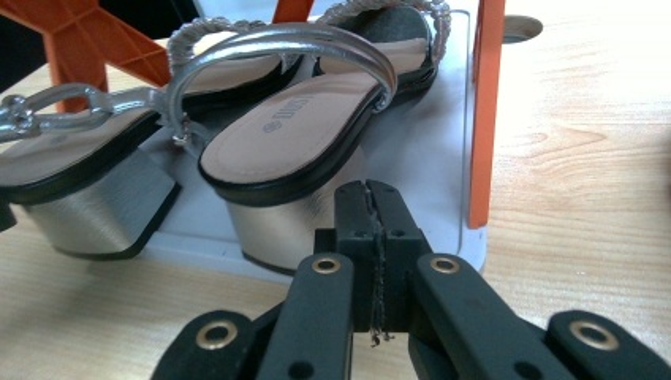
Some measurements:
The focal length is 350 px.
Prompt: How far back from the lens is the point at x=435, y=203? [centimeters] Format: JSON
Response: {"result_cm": 15.3}

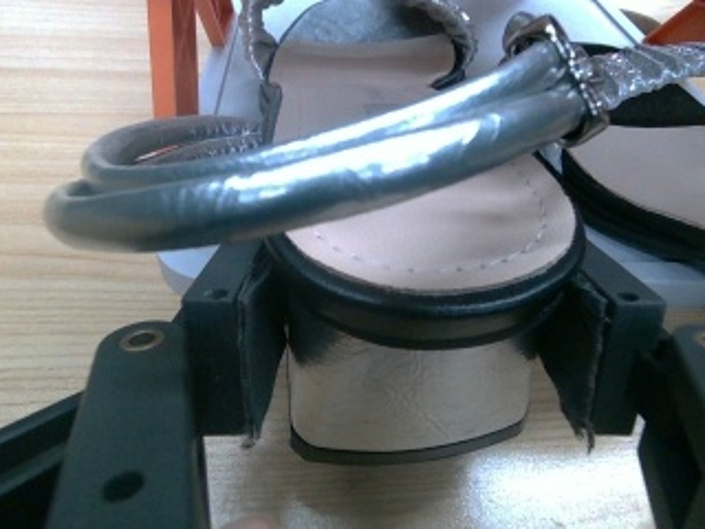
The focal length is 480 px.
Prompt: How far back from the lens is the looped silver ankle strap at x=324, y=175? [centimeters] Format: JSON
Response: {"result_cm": 6.1}

